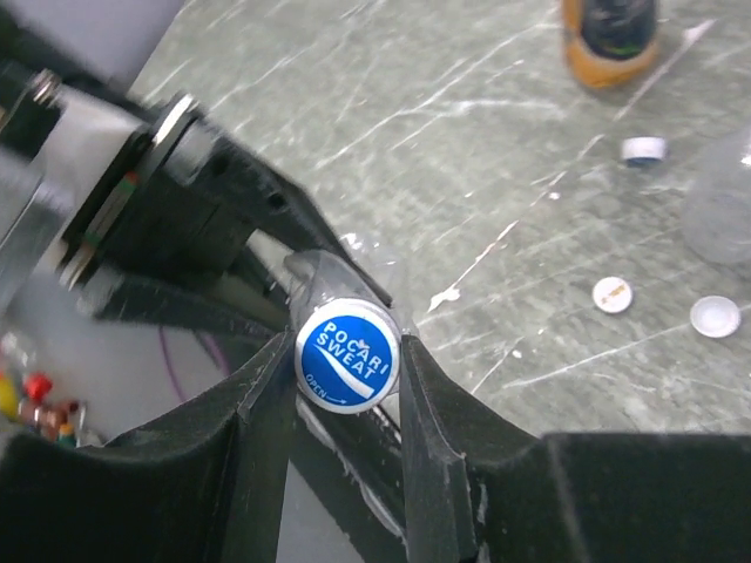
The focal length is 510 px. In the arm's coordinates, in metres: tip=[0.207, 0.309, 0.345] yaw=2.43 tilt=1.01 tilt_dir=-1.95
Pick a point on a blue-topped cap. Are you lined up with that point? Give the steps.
Blue-topped cap: at (349, 334)
Going straight down, the gripper lands at: (537, 319)
Gap right in the image: about 0.008 m (measured in the arm's xy plane; from this camera angle, the point appears left of the landing spot)
Gap up in the image: about 0.003 m
Image right, in the arm's axes = (cos(yaw), sin(yaw)) = (cos(2.43), sin(2.43)) = (-0.757, 0.653)
Image up, in the arm's axes = (-sin(yaw), cos(yaw)) = (-0.653, -0.757)
Move = gap right * image right + gap up * image up = 0.008 * (-0.757, 0.653) + 0.003 * (-0.653, -0.757) = (-0.008, 0.003) m
Target = tip + move = (0.207, 0.309) + (-0.008, 0.003) = (0.199, 0.312) m
Distance to move = sqrt((-0.008)^2 + 0.003^2) = 0.009 m
Lined up (within 0.02 m)? 0.009 < 0.02, so yes
